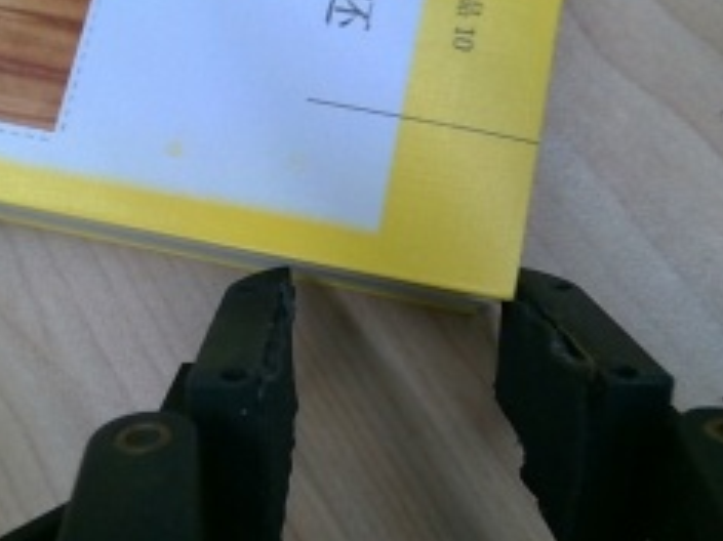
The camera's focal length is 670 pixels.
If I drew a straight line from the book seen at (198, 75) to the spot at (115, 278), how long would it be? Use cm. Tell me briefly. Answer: The book seen at (198, 75) and the spot at (115, 278) sit about 5 cm from each other.
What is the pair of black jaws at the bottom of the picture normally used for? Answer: Gripping and holding objects
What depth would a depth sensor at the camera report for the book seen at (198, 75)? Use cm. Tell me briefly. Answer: The estimated depth of the book seen at (198, 75) from the camera is 8 cm.
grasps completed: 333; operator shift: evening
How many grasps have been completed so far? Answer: 333 grasps
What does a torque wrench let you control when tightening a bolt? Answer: How much torque is applied
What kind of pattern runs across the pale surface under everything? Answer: Wood grain
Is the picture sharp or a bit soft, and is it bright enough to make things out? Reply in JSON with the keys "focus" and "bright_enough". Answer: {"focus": "a bit soft", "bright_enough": true}
